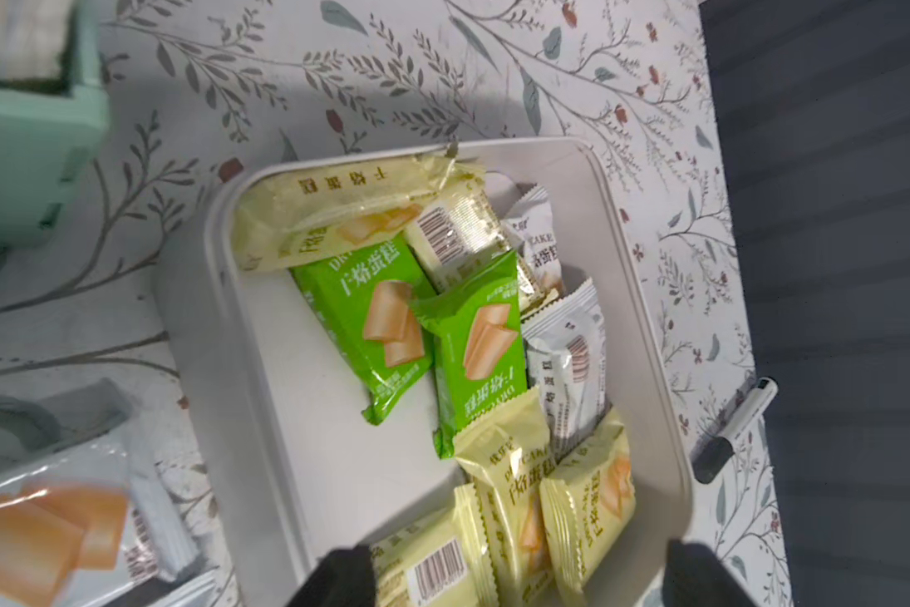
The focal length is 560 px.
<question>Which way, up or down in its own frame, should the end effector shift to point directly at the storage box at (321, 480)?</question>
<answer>Down</answer>
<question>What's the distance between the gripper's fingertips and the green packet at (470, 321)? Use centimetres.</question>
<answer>12.6 centimetres</answer>
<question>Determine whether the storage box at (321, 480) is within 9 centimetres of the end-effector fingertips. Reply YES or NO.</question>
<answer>NO</answer>
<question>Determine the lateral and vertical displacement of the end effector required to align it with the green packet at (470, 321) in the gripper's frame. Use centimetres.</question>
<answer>1.5 centimetres left, then 3.2 centimetres down</answer>
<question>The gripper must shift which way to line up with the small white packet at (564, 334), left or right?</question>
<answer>Right</answer>
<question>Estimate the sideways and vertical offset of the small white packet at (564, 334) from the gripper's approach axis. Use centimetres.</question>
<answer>2.6 centimetres right, then 6.0 centimetres down</answer>
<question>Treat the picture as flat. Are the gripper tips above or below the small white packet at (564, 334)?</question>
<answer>Below</answer>
